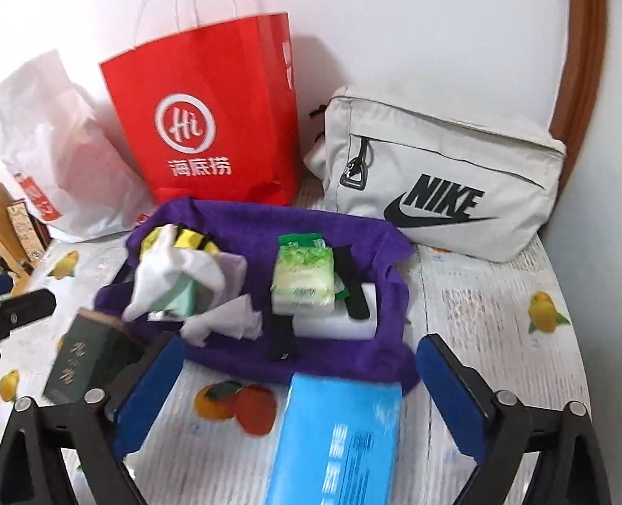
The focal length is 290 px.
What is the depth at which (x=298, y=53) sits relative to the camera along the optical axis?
349 mm

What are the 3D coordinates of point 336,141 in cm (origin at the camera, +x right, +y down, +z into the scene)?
(3.3, -14.0, 34.8)

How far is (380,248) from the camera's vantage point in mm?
330

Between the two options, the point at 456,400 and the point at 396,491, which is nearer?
the point at 456,400

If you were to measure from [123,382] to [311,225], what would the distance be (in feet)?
1.034

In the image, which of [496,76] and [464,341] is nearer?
[464,341]

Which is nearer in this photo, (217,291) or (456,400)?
(456,400)

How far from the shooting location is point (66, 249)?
1.313 ft

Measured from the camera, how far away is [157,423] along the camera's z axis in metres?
0.229

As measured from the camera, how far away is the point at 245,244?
1.230ft

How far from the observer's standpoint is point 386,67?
1.171 feet

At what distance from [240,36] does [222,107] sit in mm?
88

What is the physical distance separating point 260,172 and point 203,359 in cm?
23.2

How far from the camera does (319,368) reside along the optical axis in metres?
0.262

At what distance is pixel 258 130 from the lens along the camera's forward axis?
0.310m

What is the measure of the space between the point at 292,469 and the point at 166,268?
22.2cm

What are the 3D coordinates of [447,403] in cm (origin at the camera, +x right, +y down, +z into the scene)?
(4.8, 5.3, 8.4)
